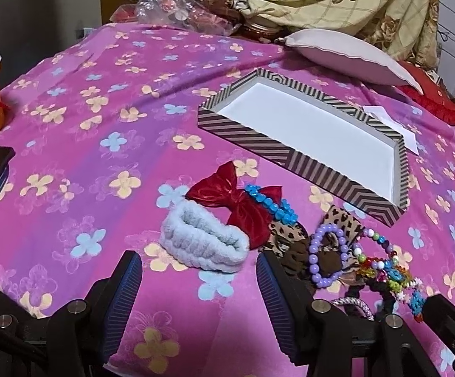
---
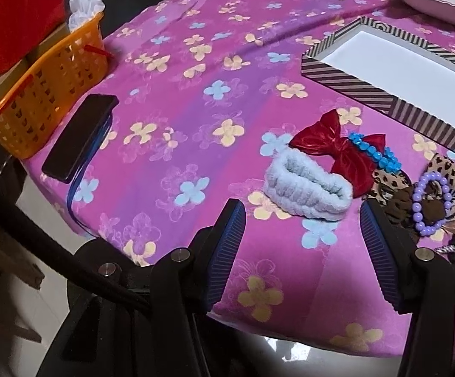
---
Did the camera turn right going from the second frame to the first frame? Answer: yes
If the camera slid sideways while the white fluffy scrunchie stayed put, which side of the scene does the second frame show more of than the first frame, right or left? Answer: left
